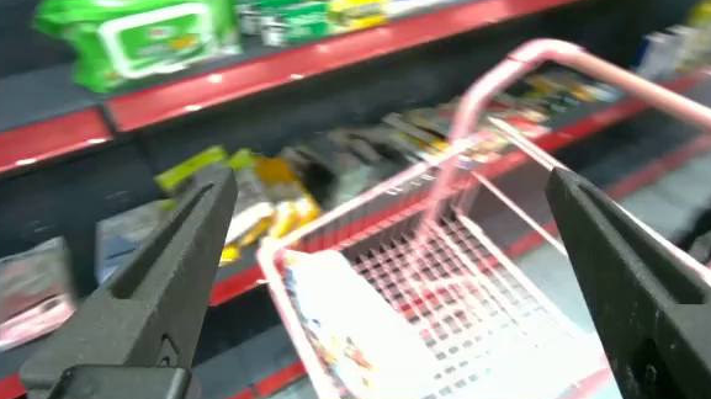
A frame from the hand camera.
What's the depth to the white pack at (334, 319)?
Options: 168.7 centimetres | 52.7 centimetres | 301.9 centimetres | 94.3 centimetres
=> 52.7 centimetres
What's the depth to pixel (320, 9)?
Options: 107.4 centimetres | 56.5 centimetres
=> 56.5 centimetres
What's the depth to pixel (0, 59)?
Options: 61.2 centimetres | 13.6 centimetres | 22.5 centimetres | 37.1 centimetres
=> 61.2 centimetres
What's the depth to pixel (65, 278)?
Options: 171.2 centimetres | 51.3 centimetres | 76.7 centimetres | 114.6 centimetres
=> 76.7 centimetres
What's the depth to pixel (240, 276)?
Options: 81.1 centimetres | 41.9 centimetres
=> 81.1 centimetres
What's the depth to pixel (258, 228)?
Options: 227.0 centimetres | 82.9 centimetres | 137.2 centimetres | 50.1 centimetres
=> 82.9 centimetres
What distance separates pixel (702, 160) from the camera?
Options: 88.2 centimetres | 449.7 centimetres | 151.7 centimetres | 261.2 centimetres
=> 151.7 centimetres
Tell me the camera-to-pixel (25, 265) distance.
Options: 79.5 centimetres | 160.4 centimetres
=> 79.5 centimetres
